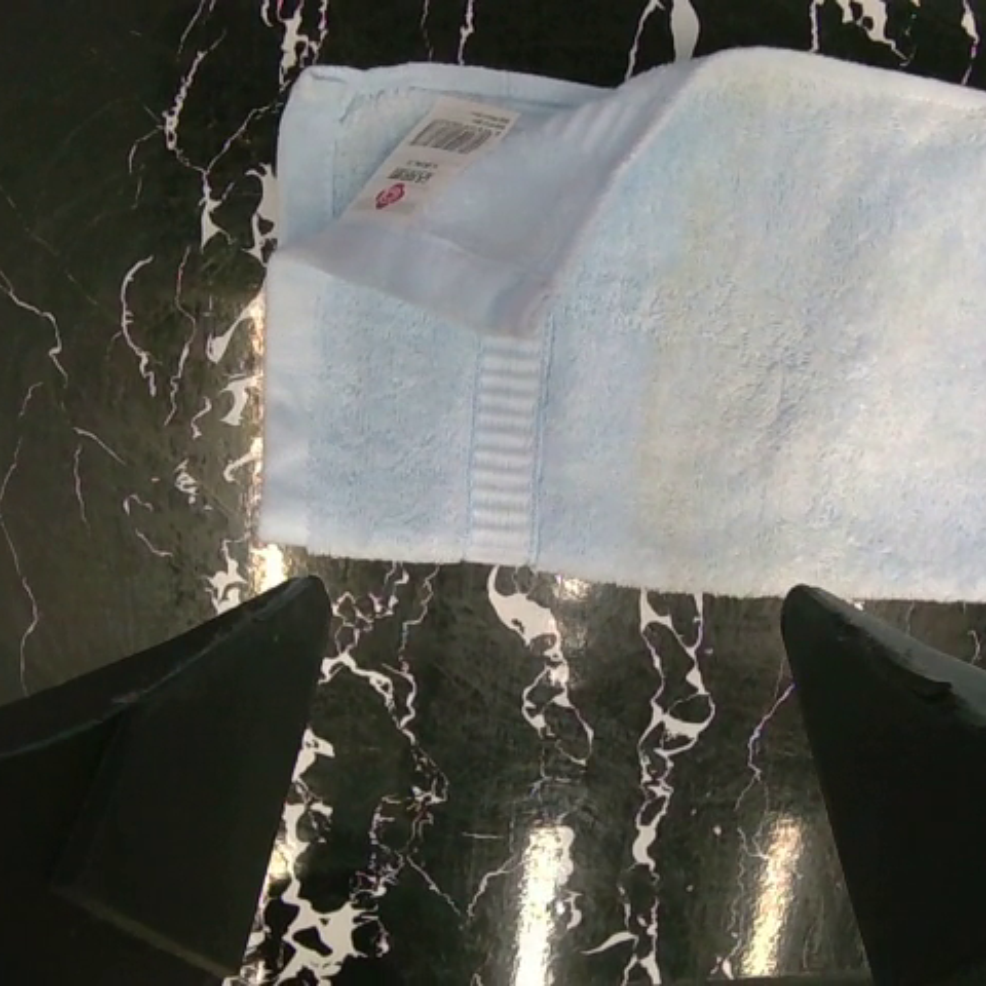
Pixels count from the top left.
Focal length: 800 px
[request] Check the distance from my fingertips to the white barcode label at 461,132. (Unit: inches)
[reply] The gap is 5.7 in.
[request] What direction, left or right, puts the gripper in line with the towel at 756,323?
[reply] Pretty sure it's right.
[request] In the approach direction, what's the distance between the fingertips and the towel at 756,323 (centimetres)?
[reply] Roughly 13.2 cm.
